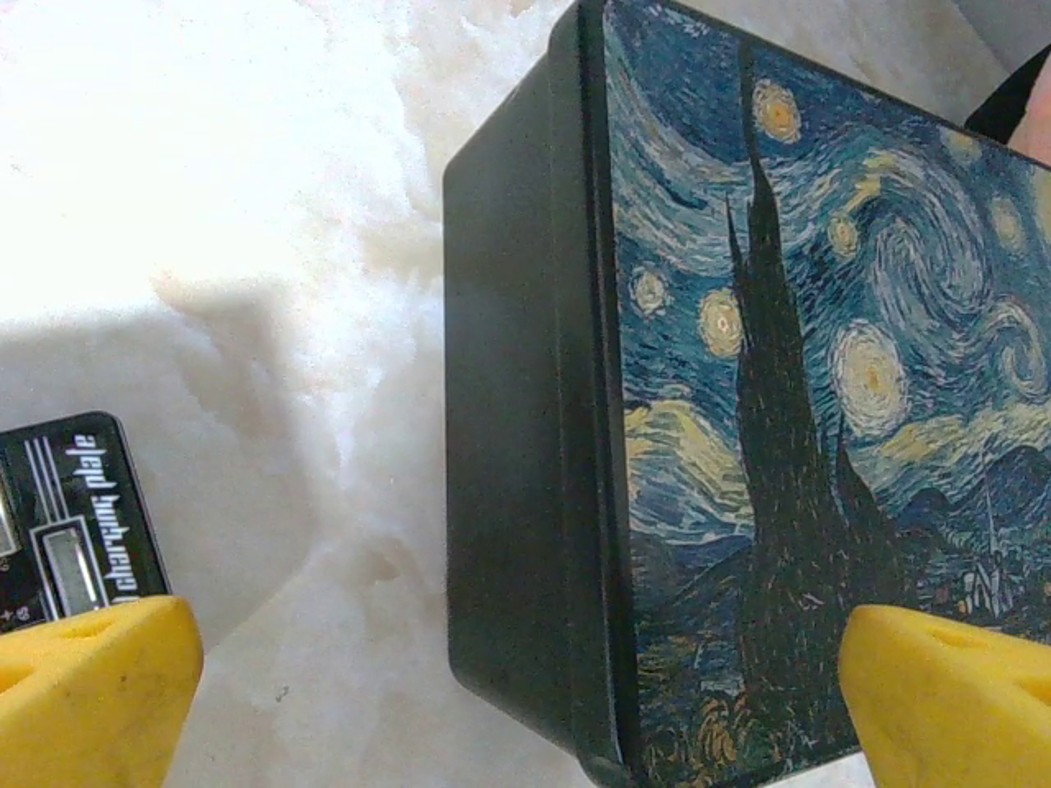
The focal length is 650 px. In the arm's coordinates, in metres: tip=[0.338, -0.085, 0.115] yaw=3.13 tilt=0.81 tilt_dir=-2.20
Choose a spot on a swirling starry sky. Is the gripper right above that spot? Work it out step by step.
Swirling starry sky: at (917, 225)
Spot straight below the gripper: (332, 576)
Offset right in the image ~ 0.142 m
Offset up in the image ~ 0.101 m
Image right, in the arm's axes = (cos(yaw), sin(yaw)) = (cos(3.13), sin(3.13)) = (-1.000, 0.012)
Image up, in the arm's axes = (-sin(yaw), cos(yaw)) = (-0.012, -1.000)
Move = offset right * image right + offset up * image up = 0.142 * (-1.000, 0.012) + 0.101 * (-0.012, -1.000) = (-0.143, -0.099) m
Goal = tip + move = (0.338, -0.085) + (-0.143, -0.099) = (0.195, -0.184) m
Length of the move = sqrt((-0.143)**2 + (-0.099)**2) = 0.174 m
Lined up (within 0.02 m)? 0.174 >= 0.02, so no
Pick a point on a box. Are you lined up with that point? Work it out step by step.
Box: at (749, 319)
Spot straight below the gripper: (332, 576)
Offset right in the image ~ 0.070 m
Offset up in the image ~ 0.062 m
Image right, in the arm's axes = (cos(yaw), sin(yaw)) = (cos(3.13), sin(3.13)) = (-1.000, 0.012)
Image up, in the arm's axes = (-sin(yaw), cos(yaw)) = (-0.012, -1.000)
Move = offset right * image right + offset up * image up = 0.070 * (-1.000, 0.012) + 0.062 * (-0.012, -1.000) = (-0.071, -0.061) m
Goal = tip + move = (0.338, -0.085) + (-0.071, -0.061) = (0.267, -0.146) m
Length of the move = sqrt((-0.071)**2 + (-0.061)**2) = 0.094 m
Lined up (within 0.02 m)? 0.094 >= 0.02, so no
